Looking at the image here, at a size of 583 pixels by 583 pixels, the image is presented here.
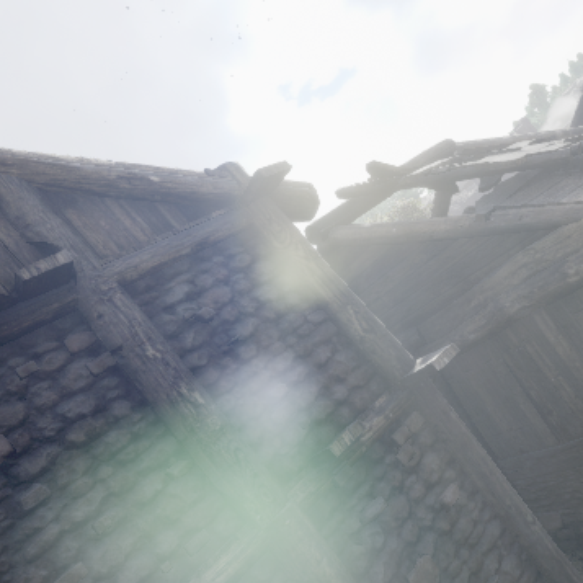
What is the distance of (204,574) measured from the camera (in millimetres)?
4226

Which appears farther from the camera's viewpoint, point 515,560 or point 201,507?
point 515,560

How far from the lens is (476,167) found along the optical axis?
867 cm

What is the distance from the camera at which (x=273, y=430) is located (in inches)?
205

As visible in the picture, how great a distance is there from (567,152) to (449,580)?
6252 mm

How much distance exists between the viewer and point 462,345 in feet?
30.3

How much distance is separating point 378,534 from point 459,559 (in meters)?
1.07

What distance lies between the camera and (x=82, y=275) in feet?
16.5

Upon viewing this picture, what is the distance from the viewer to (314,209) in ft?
23.3

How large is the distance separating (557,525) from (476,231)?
17.4 feet

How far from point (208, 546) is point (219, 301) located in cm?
249

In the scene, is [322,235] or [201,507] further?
[322,235]

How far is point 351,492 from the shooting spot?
5.24 m

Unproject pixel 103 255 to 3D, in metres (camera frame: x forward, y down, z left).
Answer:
(5.41, -0.35, 1.95)

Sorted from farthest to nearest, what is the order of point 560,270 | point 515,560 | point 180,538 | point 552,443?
point 552,443
point 560,270
point 515,560
point 180,538

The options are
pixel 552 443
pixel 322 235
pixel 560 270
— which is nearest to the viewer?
pixel 560 270

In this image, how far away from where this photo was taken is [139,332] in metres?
4.97

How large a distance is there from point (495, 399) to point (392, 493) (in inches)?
179

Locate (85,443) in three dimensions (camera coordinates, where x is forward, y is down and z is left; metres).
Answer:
(4.43, 1.33, 1.79)

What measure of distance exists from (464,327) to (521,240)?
1.83 meters

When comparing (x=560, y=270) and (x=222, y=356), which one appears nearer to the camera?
(x=222, y=356)

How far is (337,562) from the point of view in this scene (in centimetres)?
466

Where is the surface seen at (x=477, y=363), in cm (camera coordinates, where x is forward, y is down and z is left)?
(927, 131, -330)
